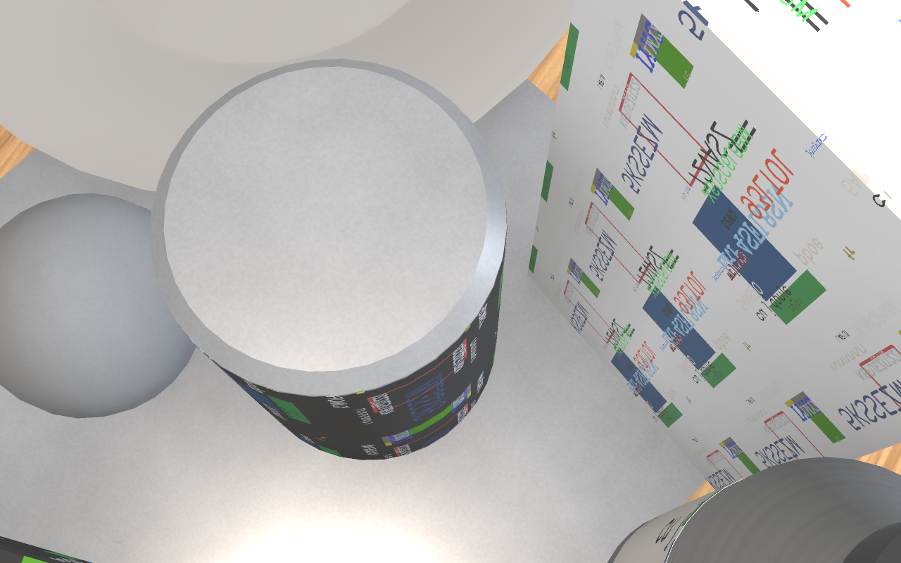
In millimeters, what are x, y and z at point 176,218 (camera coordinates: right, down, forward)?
(-56, -13, 215)

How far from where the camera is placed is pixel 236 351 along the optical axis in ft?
0.681

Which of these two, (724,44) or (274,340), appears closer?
(724,44)

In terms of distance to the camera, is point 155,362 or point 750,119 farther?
point 155,362

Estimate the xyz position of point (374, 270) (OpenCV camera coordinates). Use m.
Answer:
(-0.015, -0.002, 0.211)

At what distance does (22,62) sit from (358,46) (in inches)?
4.19

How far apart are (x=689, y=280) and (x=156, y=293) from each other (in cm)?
13.8

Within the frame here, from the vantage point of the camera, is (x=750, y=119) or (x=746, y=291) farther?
(x=746, y=291)

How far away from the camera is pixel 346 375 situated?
0.677ft

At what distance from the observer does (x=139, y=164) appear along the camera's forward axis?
0.321 meters

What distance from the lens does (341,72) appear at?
0.735 ft

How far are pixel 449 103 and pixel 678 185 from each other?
5.8 centimetres

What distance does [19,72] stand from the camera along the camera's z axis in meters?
0.333

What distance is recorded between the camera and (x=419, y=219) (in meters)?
0.214

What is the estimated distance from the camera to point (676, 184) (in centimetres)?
18.9

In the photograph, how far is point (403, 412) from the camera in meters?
0.243

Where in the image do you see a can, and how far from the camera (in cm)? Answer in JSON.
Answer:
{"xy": [338, 252], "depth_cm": 21.3}

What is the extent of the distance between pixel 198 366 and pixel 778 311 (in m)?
0.189
